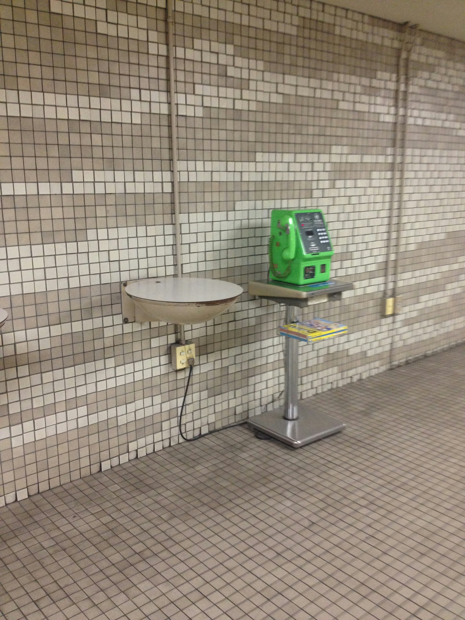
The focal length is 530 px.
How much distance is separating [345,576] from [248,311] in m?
1.62

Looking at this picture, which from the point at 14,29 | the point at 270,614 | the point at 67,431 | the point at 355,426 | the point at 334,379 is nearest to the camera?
the point at 270,614

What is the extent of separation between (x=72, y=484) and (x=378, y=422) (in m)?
1.84

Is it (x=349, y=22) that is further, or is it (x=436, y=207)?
(x=436, y=207)

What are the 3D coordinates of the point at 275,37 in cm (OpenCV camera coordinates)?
(25, -157, 305)

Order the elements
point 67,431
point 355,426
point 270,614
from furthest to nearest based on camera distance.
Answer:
1. point 355,426
2. point 67,431
3. point 270,614

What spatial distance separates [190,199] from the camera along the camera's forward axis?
2852mm

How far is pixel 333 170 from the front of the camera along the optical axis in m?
3.55

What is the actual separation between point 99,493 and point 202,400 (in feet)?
2.64

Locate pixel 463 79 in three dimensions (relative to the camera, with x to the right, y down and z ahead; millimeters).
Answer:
(1925, -1918, 4430)

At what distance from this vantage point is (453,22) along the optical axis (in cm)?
376

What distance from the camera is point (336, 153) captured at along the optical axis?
354 centimetres

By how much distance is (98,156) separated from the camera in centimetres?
249

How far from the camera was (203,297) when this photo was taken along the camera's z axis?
2.29 meters

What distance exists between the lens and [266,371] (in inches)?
135

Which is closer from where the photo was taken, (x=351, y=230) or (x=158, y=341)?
(x=158, y=341)

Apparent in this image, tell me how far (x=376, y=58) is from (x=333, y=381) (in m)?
2.27

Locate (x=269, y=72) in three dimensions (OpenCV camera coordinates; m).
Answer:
(0.21, -1.37, 3.07)

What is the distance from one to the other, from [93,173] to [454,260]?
11.5ft

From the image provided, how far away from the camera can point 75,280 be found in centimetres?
251

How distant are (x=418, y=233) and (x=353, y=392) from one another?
1.46 m

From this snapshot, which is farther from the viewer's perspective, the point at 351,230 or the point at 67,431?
the point at 351,230

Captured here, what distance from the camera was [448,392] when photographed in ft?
12.4
